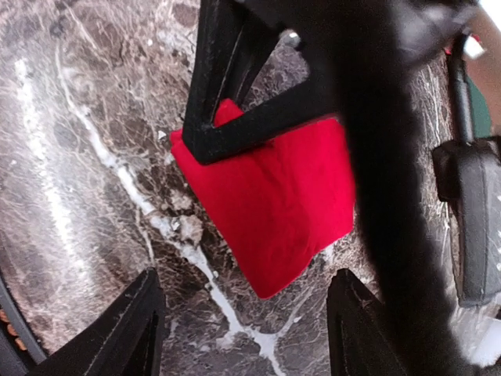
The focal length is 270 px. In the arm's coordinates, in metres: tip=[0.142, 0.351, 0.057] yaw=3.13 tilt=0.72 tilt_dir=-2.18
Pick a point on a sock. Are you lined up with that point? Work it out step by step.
Sock: at (274, 211)
Going straight down, the gripper lands at: (201, 249)
Error right in the image ≈ 0.025 m
Error up in the image ≈ 0.019 m
Image right, in the arm's axes = (cos(yaw), sin(yaw)) = (cos(3.13), sin(3.13)) = (-1.000, 0.012)
Image up, in the arm's axes = (-sin(yaw), cos(yaw)) = (-0.012, -1.000)
Move = error right × image right + error up × image up = 0.025 × (-1.000, 0.012) + 0.019 × (-0.012, -1.000) = (-0.025, -0.019) m
Target = tip + move = (0.142, 0.351) + (-0.025, -0.019) = (0.117, 0.332) m
Distance to move = √((-0.025)² + (-0.019)²) = 0.031 m
Lined up (within 0.02 m)? 0.031 ≥ 0.02, so no
